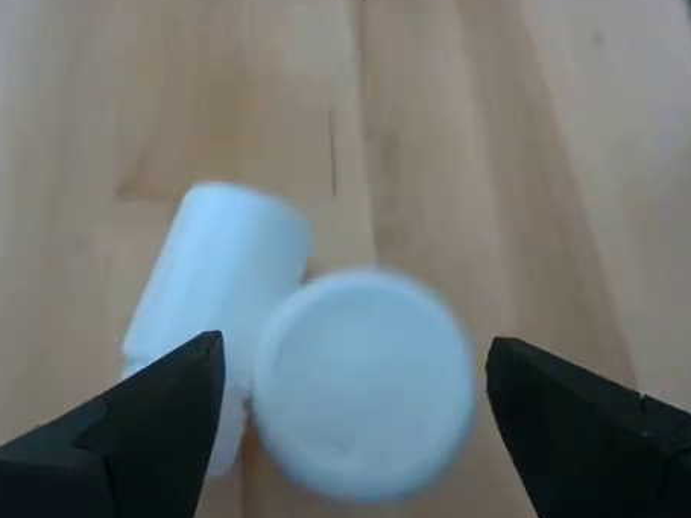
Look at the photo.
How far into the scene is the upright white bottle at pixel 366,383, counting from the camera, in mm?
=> 83
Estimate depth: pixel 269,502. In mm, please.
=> 137
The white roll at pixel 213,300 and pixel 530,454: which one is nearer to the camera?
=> pixel 530,454
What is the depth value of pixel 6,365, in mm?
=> 143
